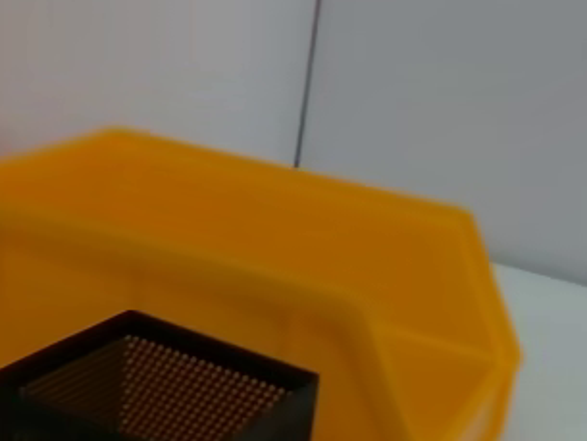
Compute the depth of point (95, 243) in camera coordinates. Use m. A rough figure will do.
The camera is 0.41 m from point (95, 243).

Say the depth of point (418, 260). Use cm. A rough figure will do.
The camera is 50 cm from point (418, 260).

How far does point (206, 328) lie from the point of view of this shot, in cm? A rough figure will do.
Around 41 cm.

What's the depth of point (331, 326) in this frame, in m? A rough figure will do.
About 0.38 m.

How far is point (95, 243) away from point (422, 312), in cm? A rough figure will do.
I get 16 cm.

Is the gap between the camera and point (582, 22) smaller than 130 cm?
Yes.

